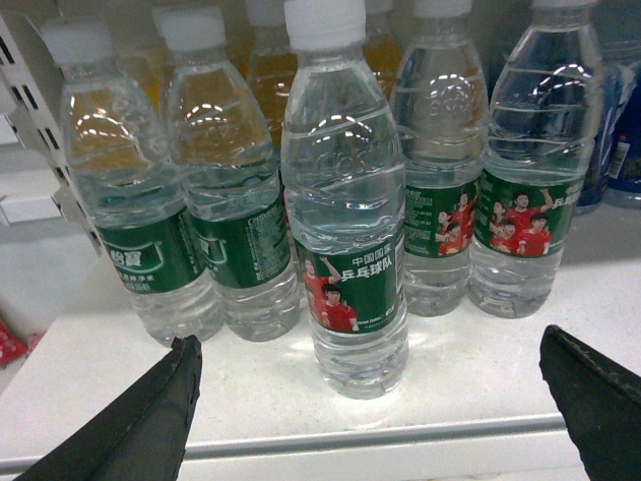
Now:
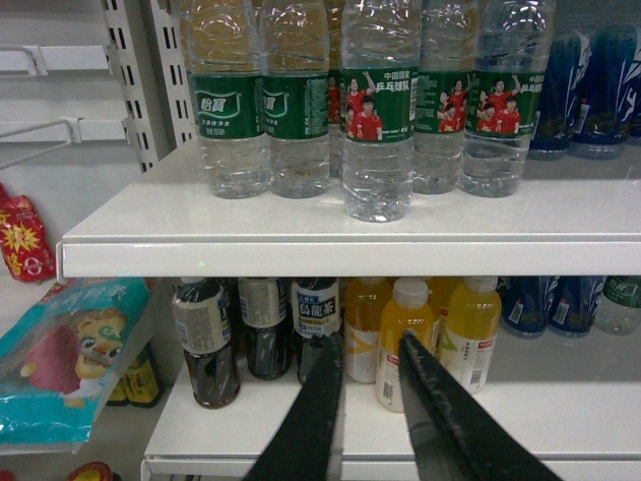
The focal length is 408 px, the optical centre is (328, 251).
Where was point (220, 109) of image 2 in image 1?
[137, 263]
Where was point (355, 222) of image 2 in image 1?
[335, 399]
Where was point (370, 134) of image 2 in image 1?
[341, 325]
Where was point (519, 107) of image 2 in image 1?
[550, 224]
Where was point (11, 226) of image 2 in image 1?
out of view
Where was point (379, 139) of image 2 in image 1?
[355, 330]
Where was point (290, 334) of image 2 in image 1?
hidden
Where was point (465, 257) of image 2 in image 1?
[484, 451]
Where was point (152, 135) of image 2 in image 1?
hidden
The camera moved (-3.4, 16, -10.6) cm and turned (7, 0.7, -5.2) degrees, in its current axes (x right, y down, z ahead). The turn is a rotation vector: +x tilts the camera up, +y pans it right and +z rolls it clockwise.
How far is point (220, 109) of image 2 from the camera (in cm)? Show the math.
Match in image 1: (137, 263)
Lens distortion: small
With the camera's turn undone = (137, 263) rotated by (-7, -0.7, 5.2) degrees = (127, 296)
Disparity in y = 296 − 109 = 187 px
Pixels from centre = 296 − 251 = 45 px
Depth = (focal length × move down − pixels from centre × move ahead) ÷ disparity = (408 × 16 − 45 × (-10.6)) ÷ 187 = (6528 − (-477)) ÷ 187 = 7005 ÷ 187 = 37.5 cm
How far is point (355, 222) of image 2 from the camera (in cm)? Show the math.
Match in image 1: (335, 399)
Lens distortion: small
With the camera's turn undone = (335, 399) rotated by (-7, -0.7, 5.2) degrees = (314, 458)
Disparity in y = 458 − 222 = 236 px
Pixels from centre = 458 − 251 = 207 px
Depth = (focal length × move down − pixels from centre × move ahead) ÷ disparity = (408 × 16 − 207 × (-10.6)) ÷ 236 = (6528 − (-2194.2)) ÷ 236 = 8722.2 ÷ 236 = 37.0 cm
